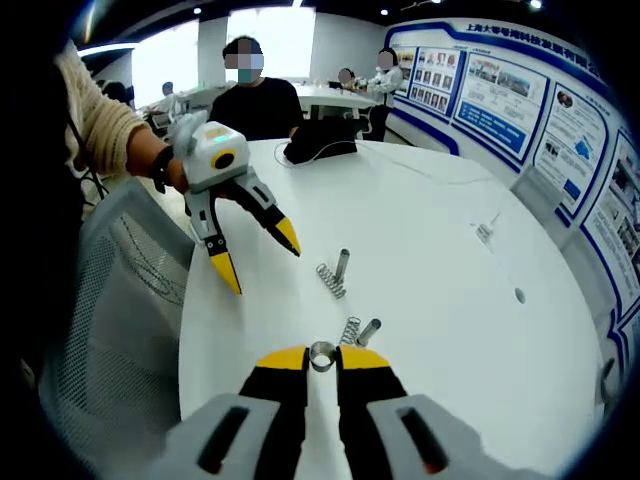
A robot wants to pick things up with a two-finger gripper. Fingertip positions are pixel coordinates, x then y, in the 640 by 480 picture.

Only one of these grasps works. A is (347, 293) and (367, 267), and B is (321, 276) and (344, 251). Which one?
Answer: B

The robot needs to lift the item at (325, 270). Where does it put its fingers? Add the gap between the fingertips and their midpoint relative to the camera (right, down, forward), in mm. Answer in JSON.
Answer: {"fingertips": [[324, 256], [355, 283]], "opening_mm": 55, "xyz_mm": [20, 28, 266]}

